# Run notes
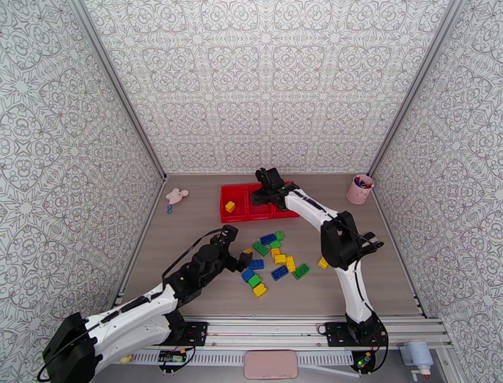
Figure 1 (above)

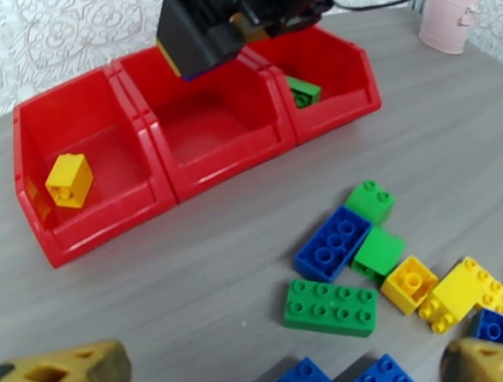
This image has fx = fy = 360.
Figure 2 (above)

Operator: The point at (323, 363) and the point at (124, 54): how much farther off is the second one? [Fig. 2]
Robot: How much farther the point at (124, 54) is than the point at (323, 363) from the camera: 0.294m.
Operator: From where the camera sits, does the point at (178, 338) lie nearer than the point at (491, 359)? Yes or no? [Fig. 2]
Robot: No.
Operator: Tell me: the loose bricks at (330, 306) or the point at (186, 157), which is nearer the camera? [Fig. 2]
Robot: The nearer to the camera, of the loose bricks at (330, 306) and the point at (186, 157), is the loose bricks at (330, 306).
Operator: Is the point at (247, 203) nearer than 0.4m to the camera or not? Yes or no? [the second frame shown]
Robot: Yes.
